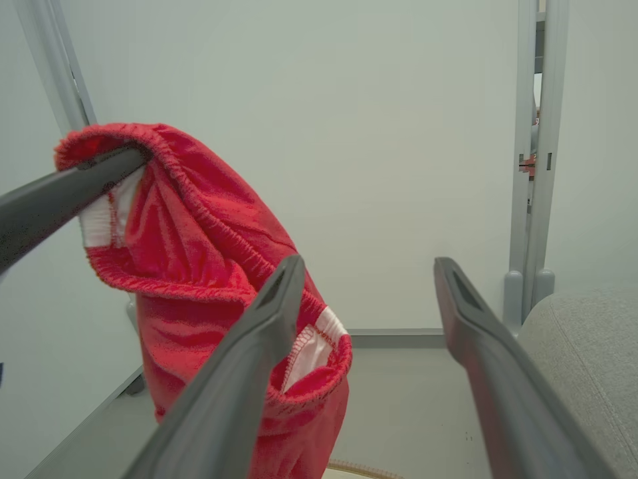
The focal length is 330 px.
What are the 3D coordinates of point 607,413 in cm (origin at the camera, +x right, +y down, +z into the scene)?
(25.8, 15.7, 25.6)

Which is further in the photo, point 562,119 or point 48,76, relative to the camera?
point 48,76

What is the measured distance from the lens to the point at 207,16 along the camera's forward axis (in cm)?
64.4

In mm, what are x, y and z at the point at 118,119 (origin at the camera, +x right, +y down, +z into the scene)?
(-457, -276, 787)

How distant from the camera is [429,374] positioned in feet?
2.42

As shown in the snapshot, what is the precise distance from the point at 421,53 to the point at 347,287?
20.65 inches

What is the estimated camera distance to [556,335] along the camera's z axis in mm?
366

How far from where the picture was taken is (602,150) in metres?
0.54

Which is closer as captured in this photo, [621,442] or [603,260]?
[621,442]

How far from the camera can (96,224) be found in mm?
138

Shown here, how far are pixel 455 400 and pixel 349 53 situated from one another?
2.406 ft

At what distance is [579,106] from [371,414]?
725 mm

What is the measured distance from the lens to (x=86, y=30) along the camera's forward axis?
0.72m

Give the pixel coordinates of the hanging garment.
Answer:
(199,265)

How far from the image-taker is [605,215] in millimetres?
579

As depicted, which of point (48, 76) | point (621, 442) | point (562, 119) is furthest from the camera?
point (48, 76)

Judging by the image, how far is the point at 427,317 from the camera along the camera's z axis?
2.524 ft

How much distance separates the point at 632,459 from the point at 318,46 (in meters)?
0.72
